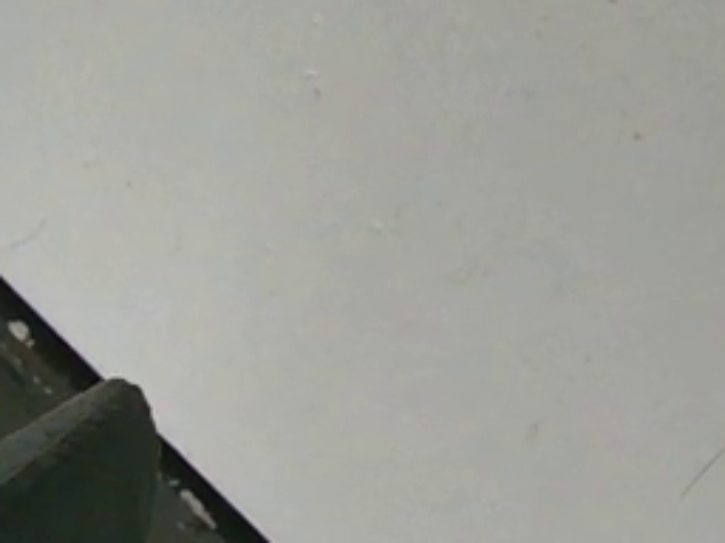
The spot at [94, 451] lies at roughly 13.1 cm from the camera.
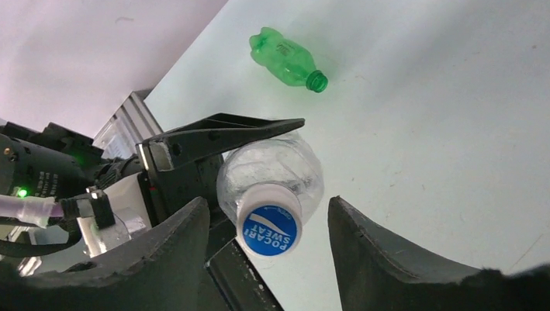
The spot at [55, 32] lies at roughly 60.6 cm from the camera.
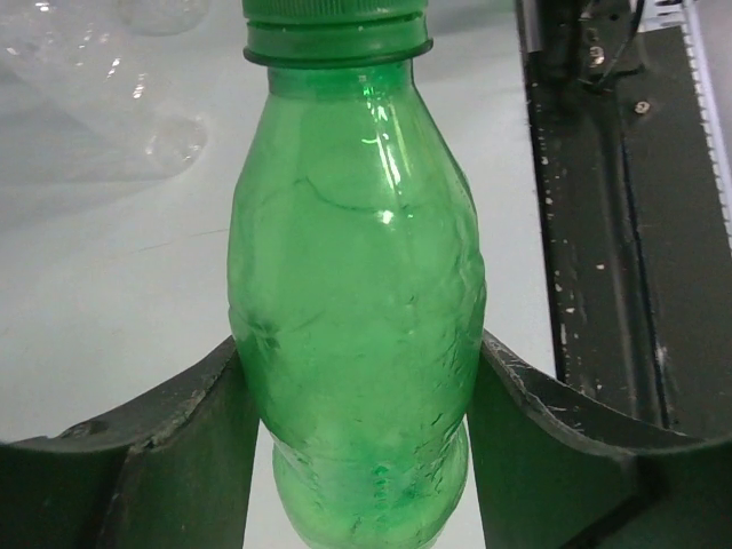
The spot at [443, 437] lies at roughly 11.4 cm from the camera.
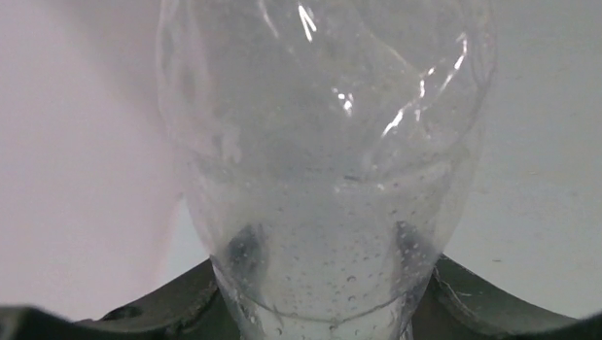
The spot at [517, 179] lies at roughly 28.3 cm from the camera.
